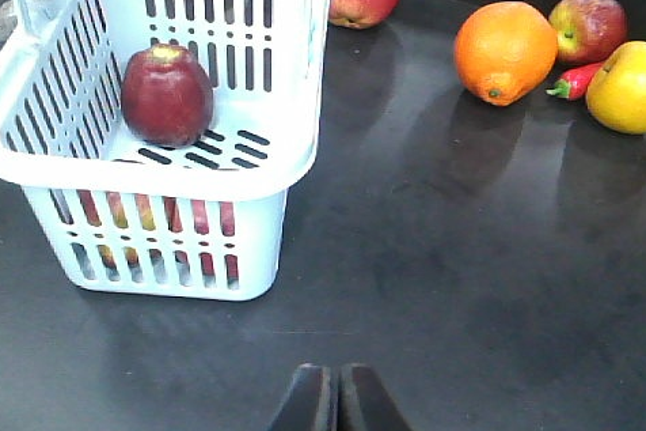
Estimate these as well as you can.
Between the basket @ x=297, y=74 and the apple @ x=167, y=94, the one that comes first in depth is the basket.
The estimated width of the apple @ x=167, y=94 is 0.072 meters.
